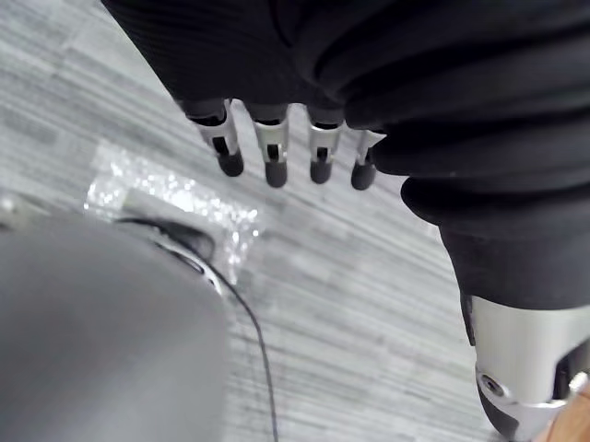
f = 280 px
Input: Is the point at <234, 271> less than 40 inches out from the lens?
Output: yes
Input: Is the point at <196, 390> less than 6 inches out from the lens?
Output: yes
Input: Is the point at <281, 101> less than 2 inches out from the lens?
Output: no
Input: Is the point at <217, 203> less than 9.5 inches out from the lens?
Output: no
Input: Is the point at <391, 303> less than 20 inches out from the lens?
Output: no
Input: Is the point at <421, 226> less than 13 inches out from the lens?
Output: no
